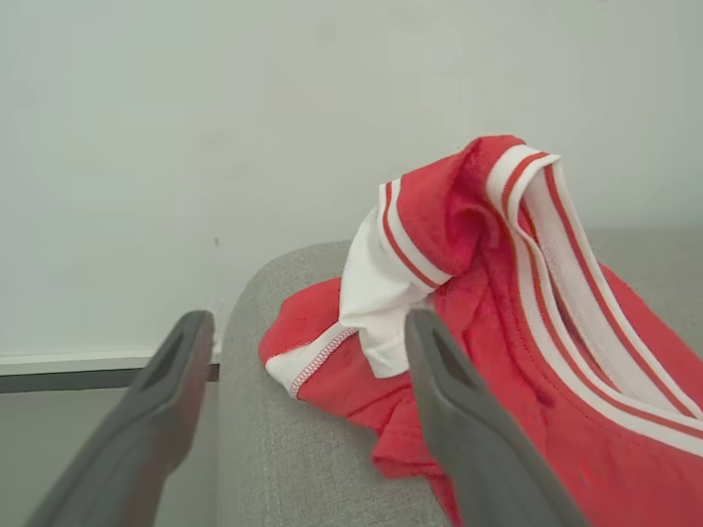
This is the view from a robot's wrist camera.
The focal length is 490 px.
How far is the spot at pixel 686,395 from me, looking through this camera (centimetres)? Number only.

22.0

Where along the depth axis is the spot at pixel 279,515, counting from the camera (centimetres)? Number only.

25.5

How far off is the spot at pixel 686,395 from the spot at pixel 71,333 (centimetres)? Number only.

68.3

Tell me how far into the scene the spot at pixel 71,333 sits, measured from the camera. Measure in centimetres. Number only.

63.5

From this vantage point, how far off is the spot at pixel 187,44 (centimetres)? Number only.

47.1

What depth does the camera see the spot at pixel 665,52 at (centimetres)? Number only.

53.2

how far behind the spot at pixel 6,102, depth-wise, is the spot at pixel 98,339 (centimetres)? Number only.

17.5

